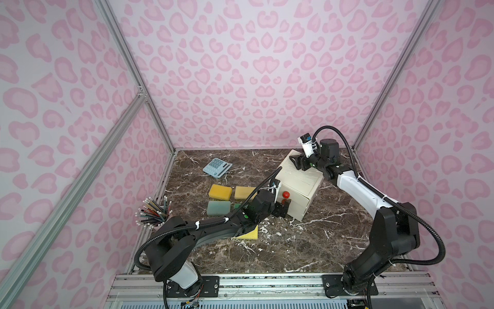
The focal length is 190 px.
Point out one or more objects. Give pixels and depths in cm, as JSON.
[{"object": "aluminium mounting rail", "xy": [418, 285], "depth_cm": 75.8}]
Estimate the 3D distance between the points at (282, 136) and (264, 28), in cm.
58.6
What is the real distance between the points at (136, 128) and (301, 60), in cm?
84.4
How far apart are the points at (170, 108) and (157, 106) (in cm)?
6.8
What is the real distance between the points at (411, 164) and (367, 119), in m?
0.358
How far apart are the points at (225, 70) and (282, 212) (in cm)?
69.6
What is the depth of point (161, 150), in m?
1.170
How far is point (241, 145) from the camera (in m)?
1.266
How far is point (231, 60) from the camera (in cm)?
88.2
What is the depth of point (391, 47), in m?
0.831
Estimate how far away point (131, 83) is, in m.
0.887
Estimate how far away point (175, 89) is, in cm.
97.0
